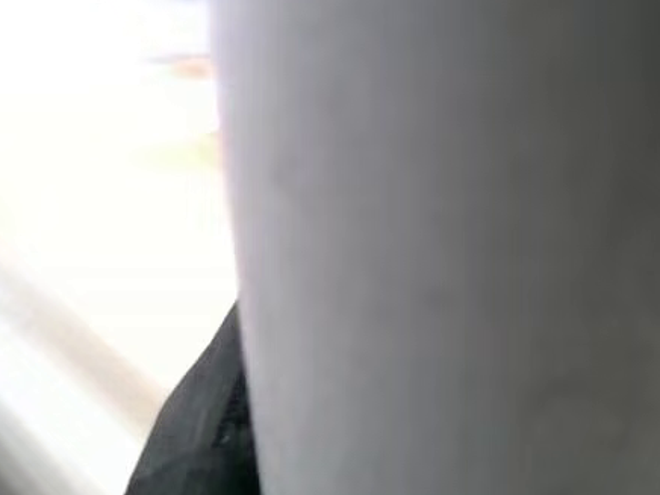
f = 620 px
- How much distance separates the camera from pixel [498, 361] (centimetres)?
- I'd estimate 5.2 centimetres.
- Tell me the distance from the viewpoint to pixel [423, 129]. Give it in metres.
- It's 0.045 metres away.
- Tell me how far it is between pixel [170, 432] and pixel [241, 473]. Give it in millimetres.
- Roughly 9 millimetres.
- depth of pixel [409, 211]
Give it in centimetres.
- 4.8 centimetres or so.
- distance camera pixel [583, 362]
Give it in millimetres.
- Roughly 52 millimetres from the viewpoint.
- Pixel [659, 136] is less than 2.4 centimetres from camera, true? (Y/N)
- N
